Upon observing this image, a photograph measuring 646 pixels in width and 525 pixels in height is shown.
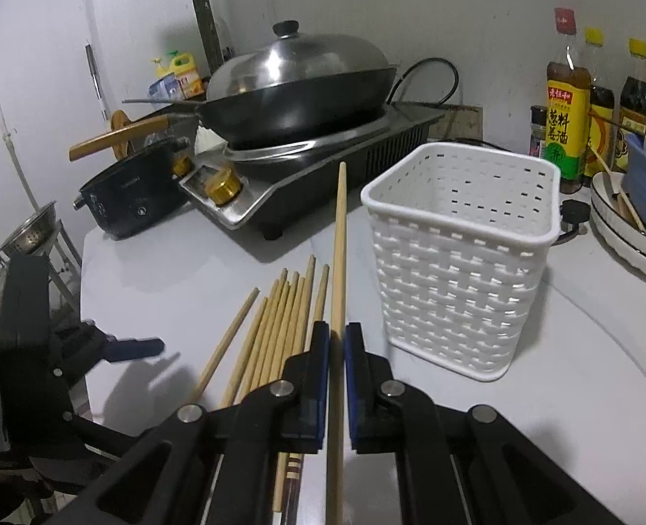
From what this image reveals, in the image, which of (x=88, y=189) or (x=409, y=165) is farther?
(x=88, y=189)

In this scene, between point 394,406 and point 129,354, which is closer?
point 394,406

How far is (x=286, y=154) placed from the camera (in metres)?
0.35

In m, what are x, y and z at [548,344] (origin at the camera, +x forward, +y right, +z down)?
(0.168, 0.167, 0.063)

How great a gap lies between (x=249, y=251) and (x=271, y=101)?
0.588 feet

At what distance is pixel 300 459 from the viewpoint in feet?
0.49

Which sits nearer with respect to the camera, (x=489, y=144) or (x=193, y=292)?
(x=193, y=292)

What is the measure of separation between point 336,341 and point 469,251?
7.1 centimetres

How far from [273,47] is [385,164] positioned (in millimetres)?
238

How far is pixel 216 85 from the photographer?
34.8 cm

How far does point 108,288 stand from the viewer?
1.190 feet

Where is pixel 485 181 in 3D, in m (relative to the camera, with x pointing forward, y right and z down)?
(0.183, 0.116, -0.057)

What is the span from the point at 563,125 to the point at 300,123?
345mm

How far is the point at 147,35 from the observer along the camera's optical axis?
73.7 centimetres

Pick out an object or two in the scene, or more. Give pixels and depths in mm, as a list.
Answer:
- dark lidded wok [295, 91]: 292 mm
- white woven plastic basket [460, 257]: 126 mm
- pale round tabletop [572, 363]: 148 mm
- flat steel stove [310, 169]: 302 mm

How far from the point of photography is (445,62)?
43.6cm

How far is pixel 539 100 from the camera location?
346mm

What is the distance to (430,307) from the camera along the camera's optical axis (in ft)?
0.53
